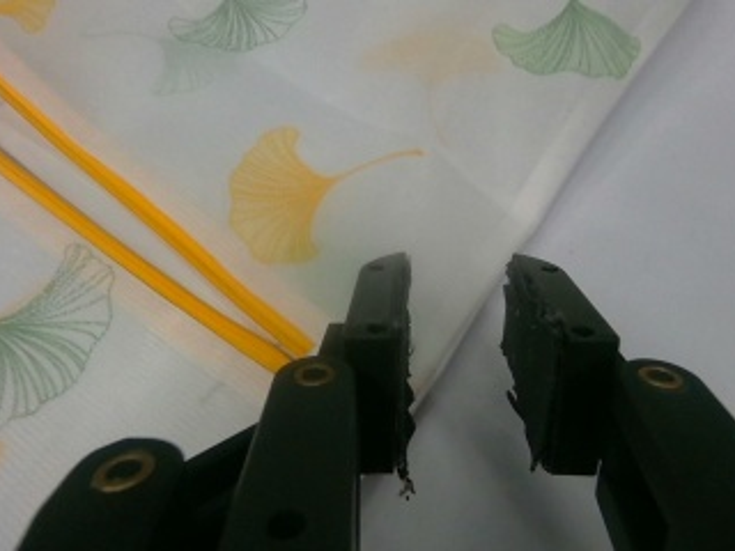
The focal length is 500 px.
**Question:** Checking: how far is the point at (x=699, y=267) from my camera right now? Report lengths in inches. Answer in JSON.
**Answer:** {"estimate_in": 5.9}

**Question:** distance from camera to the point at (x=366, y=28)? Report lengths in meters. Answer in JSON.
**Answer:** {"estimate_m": 0.199}

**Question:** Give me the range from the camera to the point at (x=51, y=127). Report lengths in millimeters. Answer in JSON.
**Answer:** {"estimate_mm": 182}

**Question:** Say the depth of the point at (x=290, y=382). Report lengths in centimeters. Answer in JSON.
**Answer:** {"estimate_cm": 7.5}

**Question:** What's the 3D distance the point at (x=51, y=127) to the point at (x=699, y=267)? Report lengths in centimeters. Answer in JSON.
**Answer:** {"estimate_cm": 22.2}

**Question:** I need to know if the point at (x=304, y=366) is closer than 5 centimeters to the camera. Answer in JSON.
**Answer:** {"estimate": false}

